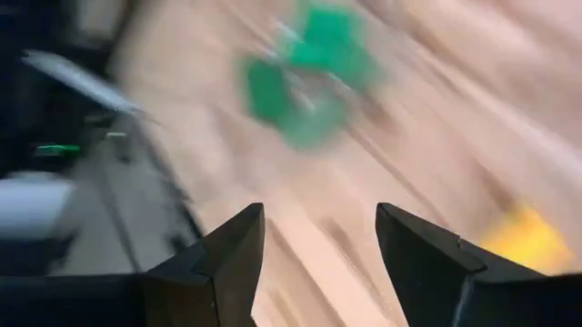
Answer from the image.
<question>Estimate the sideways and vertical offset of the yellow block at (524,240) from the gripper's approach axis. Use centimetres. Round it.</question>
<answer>14 centimetres right, then 6 centimetres down</answer>
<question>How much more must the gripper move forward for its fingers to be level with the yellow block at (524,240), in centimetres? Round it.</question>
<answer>7 centimetres</answer>
